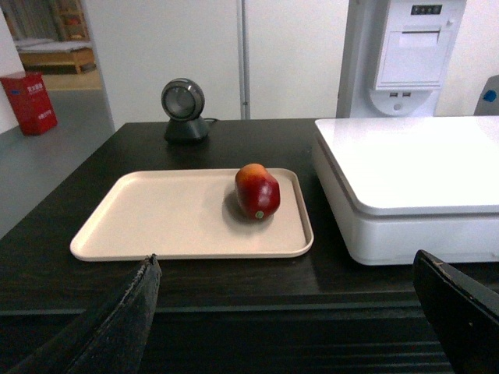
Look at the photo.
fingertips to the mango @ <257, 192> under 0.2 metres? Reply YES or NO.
NO
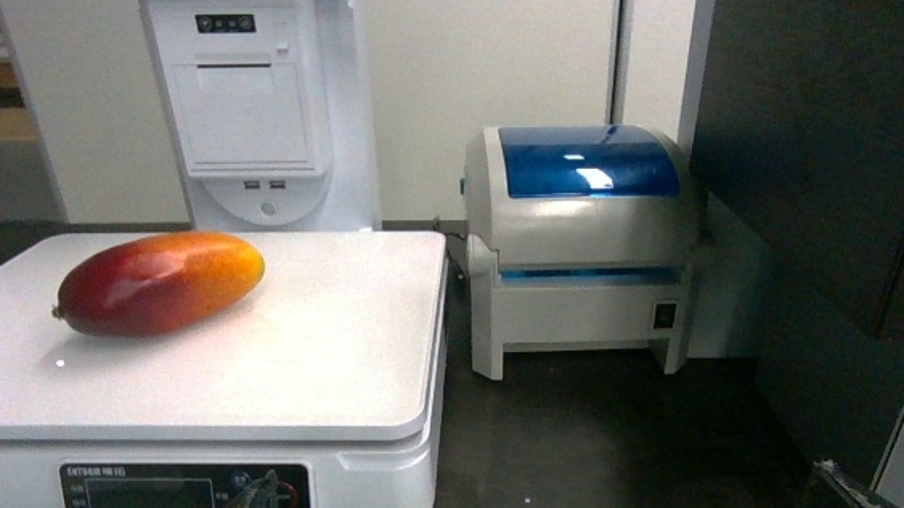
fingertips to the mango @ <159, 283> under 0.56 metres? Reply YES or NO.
YES
